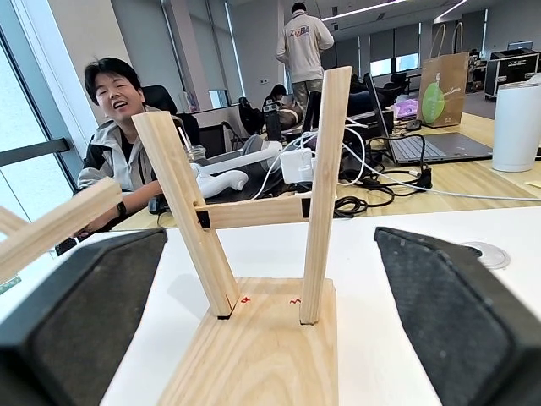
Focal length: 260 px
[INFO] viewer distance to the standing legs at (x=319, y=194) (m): 0.211
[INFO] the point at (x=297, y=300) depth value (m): 0.277
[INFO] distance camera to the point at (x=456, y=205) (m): 0.458
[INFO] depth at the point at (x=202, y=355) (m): 0.236
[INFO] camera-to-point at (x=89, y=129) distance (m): 1.347
